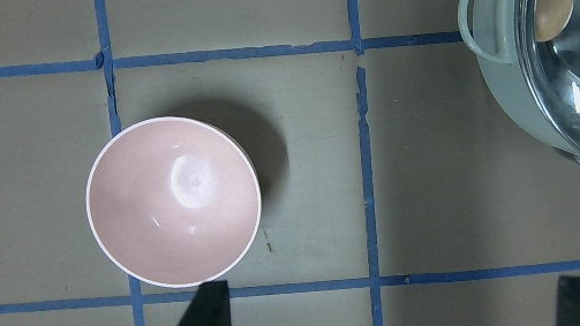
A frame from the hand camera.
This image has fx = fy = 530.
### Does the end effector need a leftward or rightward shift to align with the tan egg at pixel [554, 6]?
right

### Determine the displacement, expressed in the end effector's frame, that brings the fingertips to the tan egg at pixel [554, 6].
right: 153 mm, up: 103 mm, forward: 289 mm

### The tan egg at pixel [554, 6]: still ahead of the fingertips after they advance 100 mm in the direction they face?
yes

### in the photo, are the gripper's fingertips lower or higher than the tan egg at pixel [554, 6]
lower

